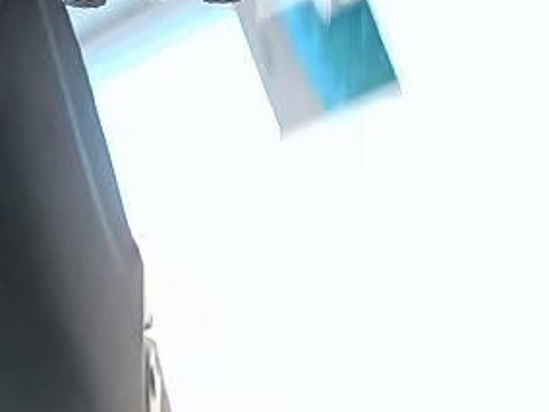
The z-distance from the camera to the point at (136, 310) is 2.9 inches.
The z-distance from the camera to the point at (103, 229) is 2.5 inches.
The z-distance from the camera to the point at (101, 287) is 2.5 inches.
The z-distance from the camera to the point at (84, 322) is 2.4 inches.
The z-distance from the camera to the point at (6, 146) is 1.9 inches.
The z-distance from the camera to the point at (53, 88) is 2.1 inches.
